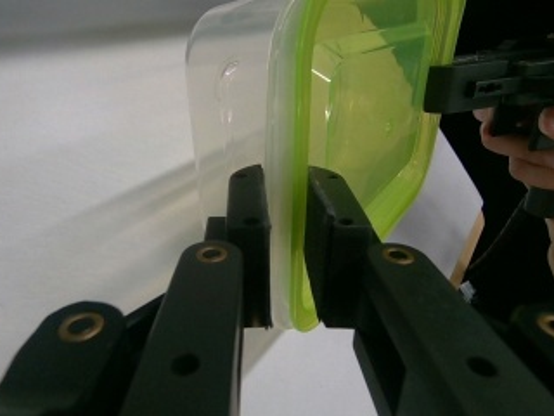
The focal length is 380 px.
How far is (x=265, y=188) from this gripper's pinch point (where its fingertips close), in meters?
0.005

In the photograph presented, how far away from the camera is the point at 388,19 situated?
0.586ft

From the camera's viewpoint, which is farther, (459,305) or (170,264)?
(170,264)

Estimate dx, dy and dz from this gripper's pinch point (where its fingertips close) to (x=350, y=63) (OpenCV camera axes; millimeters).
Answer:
(34, -61, 65)

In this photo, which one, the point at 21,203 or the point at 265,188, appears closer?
the point at 265,188

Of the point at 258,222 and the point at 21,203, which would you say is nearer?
the point at 258,222

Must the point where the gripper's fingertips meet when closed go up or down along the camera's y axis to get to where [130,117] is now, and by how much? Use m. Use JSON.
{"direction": "up", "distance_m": 0.042}

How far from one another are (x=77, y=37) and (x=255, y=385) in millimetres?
193

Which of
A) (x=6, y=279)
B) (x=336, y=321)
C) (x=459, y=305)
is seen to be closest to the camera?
(x=459, y=305)

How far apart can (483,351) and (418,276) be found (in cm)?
1.9

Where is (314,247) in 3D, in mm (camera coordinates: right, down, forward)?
(9, 10, 95)

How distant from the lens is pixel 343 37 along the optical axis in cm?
16.6

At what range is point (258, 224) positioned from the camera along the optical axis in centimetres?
8.1

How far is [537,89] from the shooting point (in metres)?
0.195

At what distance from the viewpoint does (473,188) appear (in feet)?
1.523

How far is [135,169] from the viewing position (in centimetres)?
17.9

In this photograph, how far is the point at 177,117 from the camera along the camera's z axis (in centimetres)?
20.8

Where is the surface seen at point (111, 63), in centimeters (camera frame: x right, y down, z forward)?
(-8.7, -7.6, 19.2)

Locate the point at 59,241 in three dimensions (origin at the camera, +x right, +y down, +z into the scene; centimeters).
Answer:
(-8.6, 1.3, 14.4)

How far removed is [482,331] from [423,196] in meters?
0.328

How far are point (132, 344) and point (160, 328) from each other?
0.010m

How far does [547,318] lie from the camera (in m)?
0.063

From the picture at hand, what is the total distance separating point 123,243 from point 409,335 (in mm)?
135

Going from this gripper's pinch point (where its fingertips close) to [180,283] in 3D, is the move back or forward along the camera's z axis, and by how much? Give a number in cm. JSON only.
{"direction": "back", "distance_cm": 4.3}

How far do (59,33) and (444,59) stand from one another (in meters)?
0.199

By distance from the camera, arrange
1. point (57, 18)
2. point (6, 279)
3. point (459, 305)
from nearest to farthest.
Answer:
point (459, 305)
point (6, 279)
point (57, 18)

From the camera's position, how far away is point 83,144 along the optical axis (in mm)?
166
